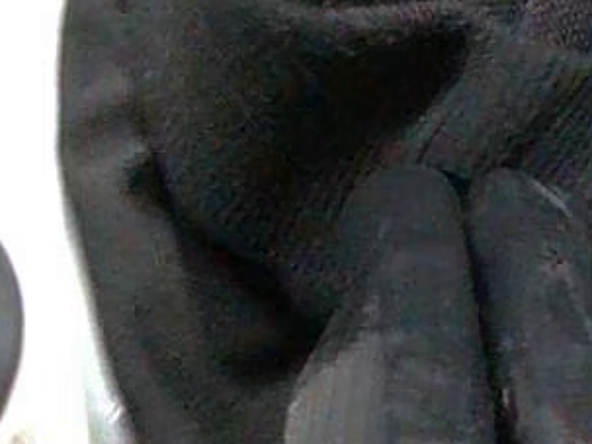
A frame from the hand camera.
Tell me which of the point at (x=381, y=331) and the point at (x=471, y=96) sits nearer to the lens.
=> Looks like the point at (x=381, y=331).
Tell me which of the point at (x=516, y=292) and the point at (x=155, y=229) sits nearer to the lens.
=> Looks like the point at (x=516, y=292).
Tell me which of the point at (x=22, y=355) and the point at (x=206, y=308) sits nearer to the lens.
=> Looks like the point at (x=206, y=308).
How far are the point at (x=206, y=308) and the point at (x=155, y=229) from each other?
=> It's about 1.3 cm.
